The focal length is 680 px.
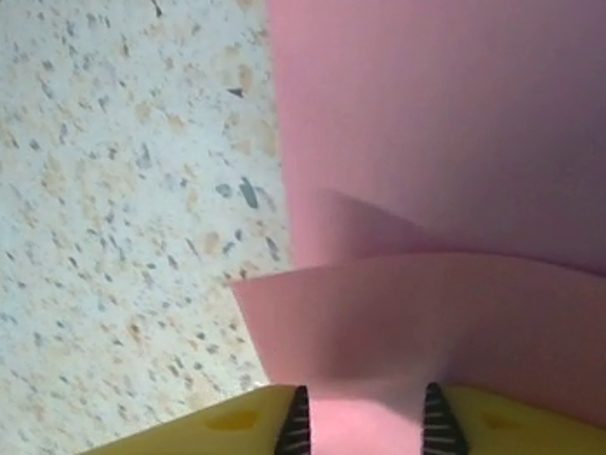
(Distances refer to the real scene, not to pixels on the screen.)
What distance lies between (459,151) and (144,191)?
6.7cm

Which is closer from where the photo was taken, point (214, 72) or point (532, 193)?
point (532, 193)

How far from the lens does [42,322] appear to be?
17.4cm

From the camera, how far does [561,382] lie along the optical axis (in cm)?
7.7

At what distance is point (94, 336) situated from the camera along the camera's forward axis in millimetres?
158

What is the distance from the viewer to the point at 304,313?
103 millimetres

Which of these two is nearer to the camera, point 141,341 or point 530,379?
point 530,379

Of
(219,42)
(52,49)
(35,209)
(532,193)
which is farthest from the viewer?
(35,209)

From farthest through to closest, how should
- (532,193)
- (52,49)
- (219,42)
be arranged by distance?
(52,49) > (219,42) > (532,193)

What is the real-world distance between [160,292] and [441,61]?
0.078 metres

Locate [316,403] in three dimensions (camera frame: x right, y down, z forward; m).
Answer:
(0.002, 0.028, 0.110)

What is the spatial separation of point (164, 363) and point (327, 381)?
48 millimetres

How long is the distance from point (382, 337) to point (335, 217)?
0.018 metres

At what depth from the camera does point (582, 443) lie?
7.1 centimetres

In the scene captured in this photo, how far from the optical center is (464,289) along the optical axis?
0.083 metres

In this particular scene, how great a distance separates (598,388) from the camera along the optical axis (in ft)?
0.242

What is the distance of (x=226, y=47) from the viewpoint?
10.3 cm

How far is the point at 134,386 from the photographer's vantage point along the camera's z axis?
0.498 feet

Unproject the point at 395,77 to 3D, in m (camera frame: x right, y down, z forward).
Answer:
(0.012, -0.019, 0.083)

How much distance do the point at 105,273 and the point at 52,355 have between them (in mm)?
41

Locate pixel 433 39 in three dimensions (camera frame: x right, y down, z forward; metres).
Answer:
(0.015, -0.022, 0.078)

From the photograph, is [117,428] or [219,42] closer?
[219,42]

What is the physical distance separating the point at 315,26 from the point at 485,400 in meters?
0.053
